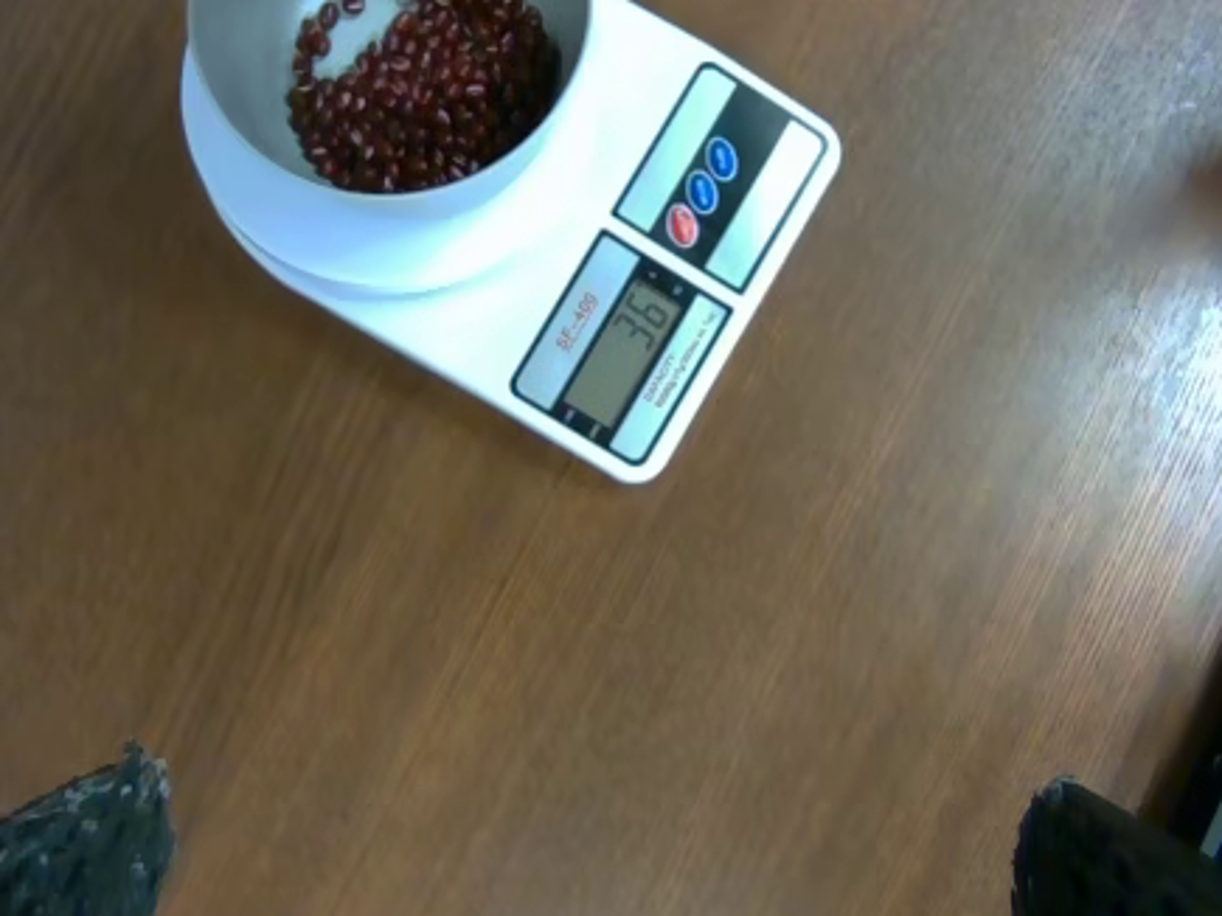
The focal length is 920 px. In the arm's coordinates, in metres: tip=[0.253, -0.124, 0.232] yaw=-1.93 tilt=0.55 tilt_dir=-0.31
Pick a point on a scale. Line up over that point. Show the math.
Scale: at (566, 299)
Going straight down, the gripper lands at: (624, 652)
Gap right in the image ~ -0.022 m
Gap up in the image ~ 0.126 m
Image right, in the arm's axes = (cos(yaw), sin(yaw)) = (cos(-1.93), sin(-1.93)) = (-0.352, -0.936)
Image up, in the arm's axes = (-sin(yaw), cos(yaw)) = (0.936, -0.352)
Move = gap right * image right + gap up * image up = -0.022 * (-0.352, -0.936) + 0.126 * (0.936, -0.352) = (0.126, -0.024) m
Goal = tip + move = (0.253, -0.124) + (0.126, -0.024) = (0.379, -0.148) m
Length of the move = sqrt(0.126**2 + (-0.024)**2) = 0.128 m
Already lined up (within 0.02 m)? 0.128 >= 0.02, so no
